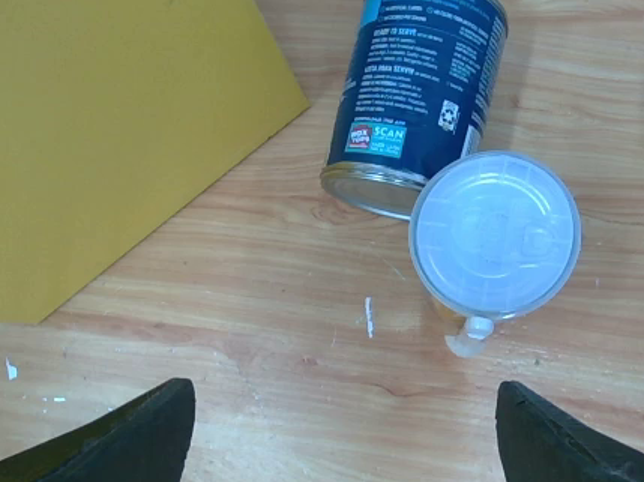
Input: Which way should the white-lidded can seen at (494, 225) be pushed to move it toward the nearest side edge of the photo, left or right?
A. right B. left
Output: A
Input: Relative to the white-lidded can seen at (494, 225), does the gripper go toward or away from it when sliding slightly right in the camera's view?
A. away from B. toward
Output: B
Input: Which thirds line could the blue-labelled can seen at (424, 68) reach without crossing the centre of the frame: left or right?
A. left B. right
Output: B
